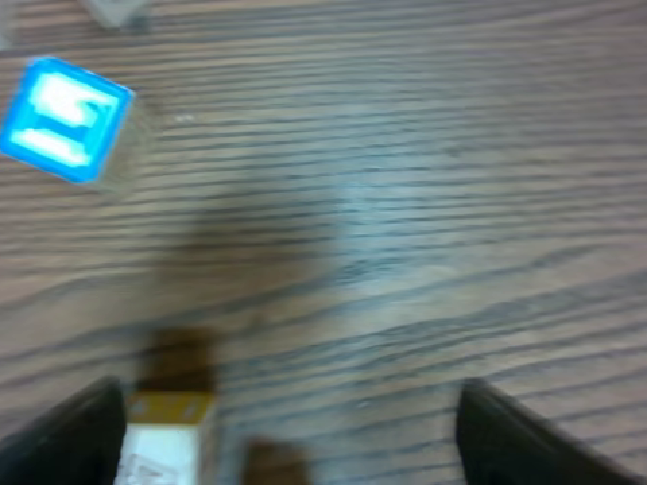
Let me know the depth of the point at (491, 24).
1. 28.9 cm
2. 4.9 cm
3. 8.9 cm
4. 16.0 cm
4
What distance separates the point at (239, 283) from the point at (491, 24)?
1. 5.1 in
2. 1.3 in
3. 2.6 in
1
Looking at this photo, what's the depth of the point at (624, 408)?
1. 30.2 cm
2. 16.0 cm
2
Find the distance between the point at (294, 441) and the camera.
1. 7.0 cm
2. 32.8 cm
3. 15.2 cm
3
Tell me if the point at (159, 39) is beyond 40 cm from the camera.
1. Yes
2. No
2
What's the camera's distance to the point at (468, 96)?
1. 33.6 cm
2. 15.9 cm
2
